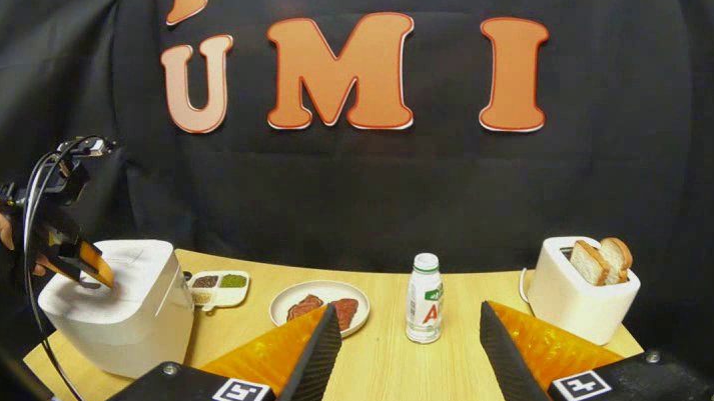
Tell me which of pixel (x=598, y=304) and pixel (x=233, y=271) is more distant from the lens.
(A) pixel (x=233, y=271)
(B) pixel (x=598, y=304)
A
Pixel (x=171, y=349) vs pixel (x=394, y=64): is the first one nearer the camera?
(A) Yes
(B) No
A
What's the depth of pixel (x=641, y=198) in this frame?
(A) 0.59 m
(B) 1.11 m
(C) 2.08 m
A
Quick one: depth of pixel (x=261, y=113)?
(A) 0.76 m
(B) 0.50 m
A
